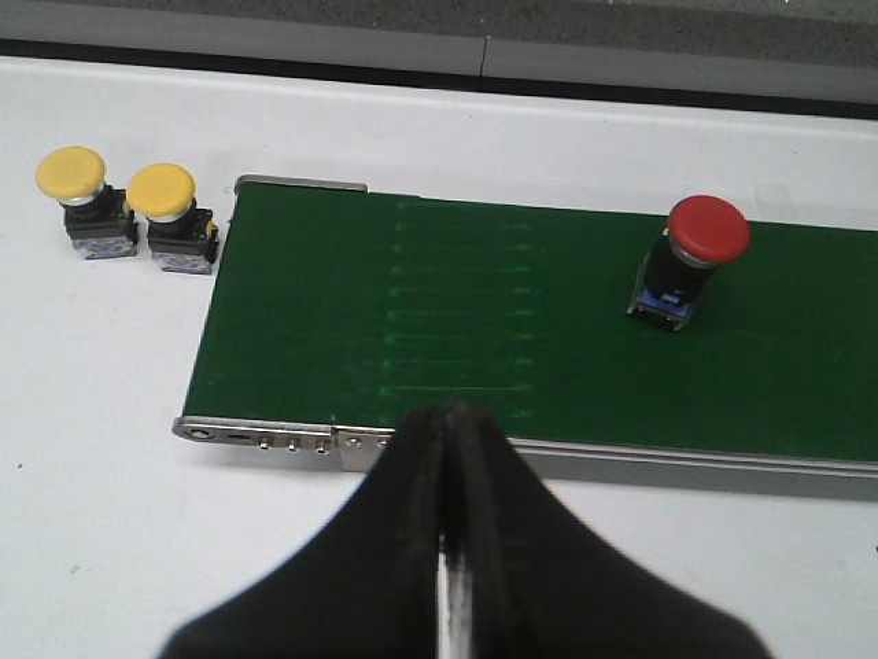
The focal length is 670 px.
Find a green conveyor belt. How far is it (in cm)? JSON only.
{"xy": [364, 308], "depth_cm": 37.8}
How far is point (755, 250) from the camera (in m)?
0.416
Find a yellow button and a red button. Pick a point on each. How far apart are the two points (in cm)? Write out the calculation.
Yellow button: at (72, 172), depth ~ 39.5 cm
Red button: at (708, 227), depth ~ 33.6 cm
Difference in the image plane ~ 35.0 cm
Depth difference = 39.5 - 33.6 = 5.9 cm
Straight-line distance = sqrt(difference in the image plane**2 + depth difference**2) = sqrt(35.0**2 + 5.9**2) = 35.5 cm
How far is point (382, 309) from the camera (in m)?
0.379
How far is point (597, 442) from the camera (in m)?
0.349
